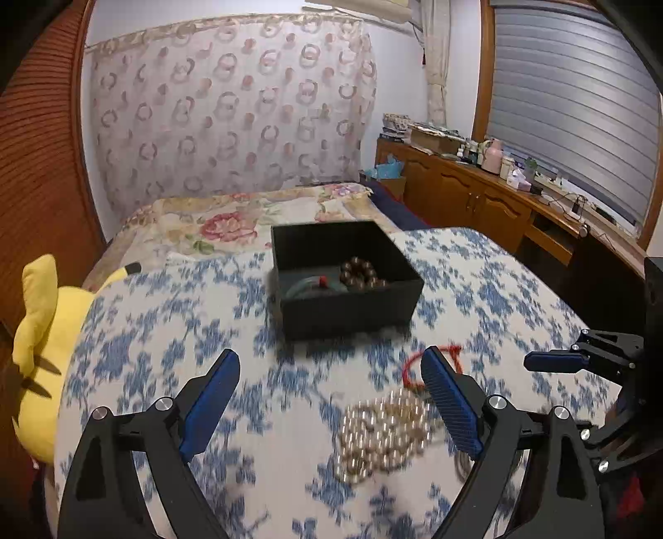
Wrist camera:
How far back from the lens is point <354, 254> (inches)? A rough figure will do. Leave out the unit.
13
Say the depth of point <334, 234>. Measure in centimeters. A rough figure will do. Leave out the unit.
31
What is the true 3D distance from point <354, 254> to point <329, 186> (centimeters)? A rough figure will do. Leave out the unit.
120
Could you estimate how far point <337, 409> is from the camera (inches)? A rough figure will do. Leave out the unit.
7
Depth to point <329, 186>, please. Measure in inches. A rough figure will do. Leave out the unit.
55
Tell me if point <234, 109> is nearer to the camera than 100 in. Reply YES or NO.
YES
